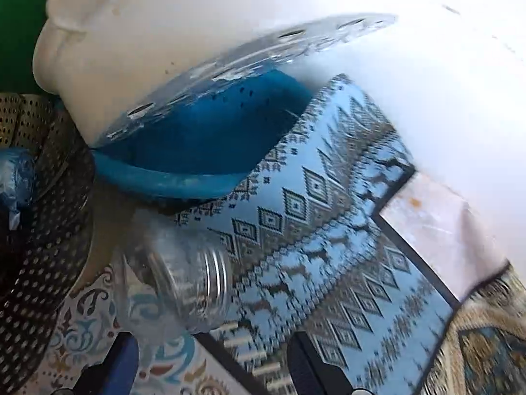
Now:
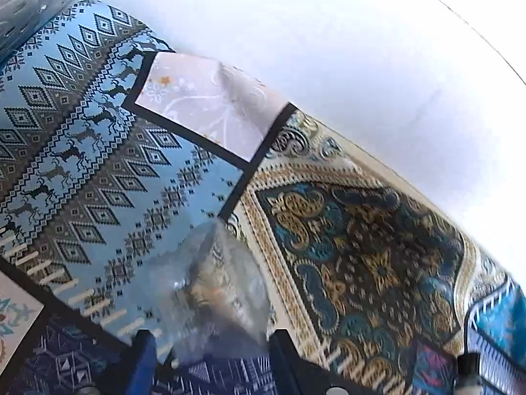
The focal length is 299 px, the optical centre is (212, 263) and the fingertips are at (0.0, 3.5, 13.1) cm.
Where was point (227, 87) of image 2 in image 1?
[465, 227]
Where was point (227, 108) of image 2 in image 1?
[458, 247]
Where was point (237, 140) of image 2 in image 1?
[455, 278]
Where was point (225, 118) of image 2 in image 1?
[453, 255]
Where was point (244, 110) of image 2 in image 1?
[472, 254]
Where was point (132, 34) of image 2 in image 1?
[383, 134]
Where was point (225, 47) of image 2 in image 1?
[469, 185]
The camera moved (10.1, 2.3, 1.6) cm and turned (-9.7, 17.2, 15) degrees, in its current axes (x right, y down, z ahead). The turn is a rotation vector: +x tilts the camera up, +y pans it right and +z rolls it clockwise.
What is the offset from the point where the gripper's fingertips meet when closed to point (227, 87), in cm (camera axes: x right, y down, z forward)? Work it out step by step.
In image 1: (465, 227)
Lens distortion: too large to triangulate
Estimated depth ≈ 17.0 cm
Right of the camera ≈ 0.9 cm
Down from the camera ≈ -11.4 cm
From the fingertips = (right, down, depth) - fingertips = (0.9, -11.4, 17.0) - (0.0, 3.5, 13.1) = (0.9, -14.9, 3.9) cm
Between the fingers? no
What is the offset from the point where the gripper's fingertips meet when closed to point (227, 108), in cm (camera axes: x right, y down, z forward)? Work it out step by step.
In image 1: (458, 247)
Lens distortion: too large to triangulate
Estimated depth ≈ 17.9 cm
Right of the camera ≈ 1.0 cm
Down from the camera ≈ -10.2 cm
From the fingertips = (right, down, depth) - fingertips = (1.0, -10.2, 17.9) - (0.0, 3.5, 13.1) = (1.0, -13.7, 4.8) cm
Between the fingers? no
